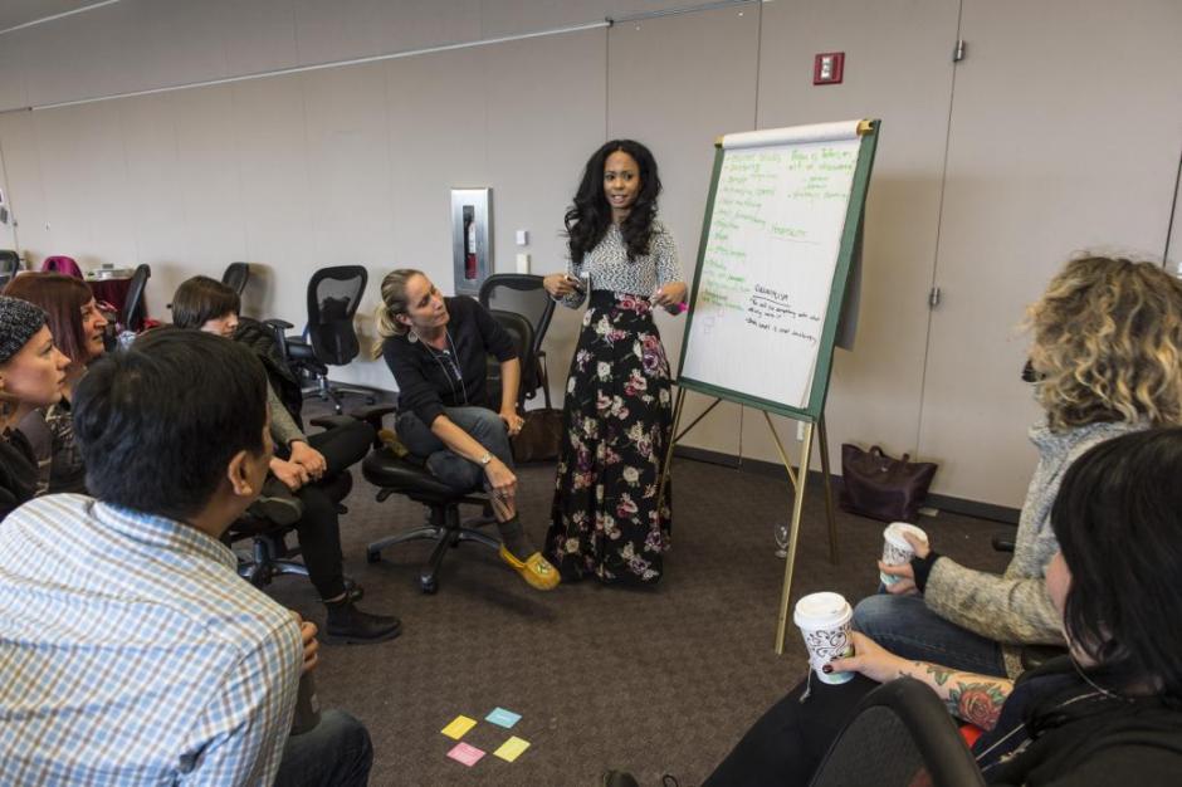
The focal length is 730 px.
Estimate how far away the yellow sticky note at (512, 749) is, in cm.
183.7
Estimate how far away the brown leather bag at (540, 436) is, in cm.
389.1
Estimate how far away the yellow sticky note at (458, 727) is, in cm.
191.8
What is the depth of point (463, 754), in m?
1.815
